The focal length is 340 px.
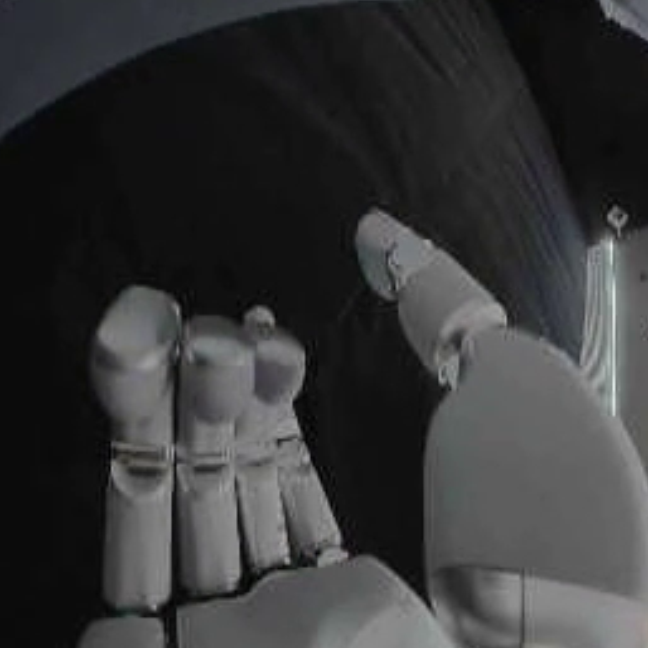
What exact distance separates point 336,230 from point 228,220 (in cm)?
26.1

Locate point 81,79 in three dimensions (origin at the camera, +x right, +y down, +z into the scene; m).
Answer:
(-0.219, -0.180, 0.238)

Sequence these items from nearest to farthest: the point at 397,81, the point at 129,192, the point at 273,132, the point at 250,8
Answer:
the point at 250,8, the point at 129,192, the point at 273,132, the point at 397,81

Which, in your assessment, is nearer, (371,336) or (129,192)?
(129,192)

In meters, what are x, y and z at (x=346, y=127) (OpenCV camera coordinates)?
(0.055, -0.418, 0.851)

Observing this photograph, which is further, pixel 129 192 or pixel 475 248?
pixel 475 248

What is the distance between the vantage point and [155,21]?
257 mm

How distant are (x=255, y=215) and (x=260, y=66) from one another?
31.7 centimetres

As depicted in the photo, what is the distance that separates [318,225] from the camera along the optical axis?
74.9cm

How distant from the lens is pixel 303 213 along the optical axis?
0.73 meters

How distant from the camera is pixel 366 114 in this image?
2.991 ft

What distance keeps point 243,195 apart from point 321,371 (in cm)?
32.0

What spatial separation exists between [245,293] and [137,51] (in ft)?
1.27

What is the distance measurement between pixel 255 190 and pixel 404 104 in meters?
0.66

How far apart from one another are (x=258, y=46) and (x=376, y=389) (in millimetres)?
712

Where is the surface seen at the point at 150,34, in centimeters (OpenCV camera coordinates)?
(-16.9, -22.6, 26.6)

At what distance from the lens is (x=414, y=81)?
1105mm

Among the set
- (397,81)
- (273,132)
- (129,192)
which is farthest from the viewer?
(397,81)

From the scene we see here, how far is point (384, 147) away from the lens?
3.073ft

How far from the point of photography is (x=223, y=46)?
0.66 m

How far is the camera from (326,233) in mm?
757

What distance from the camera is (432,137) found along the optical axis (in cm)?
111.2

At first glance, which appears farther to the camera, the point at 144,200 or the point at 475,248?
the point at 475,248
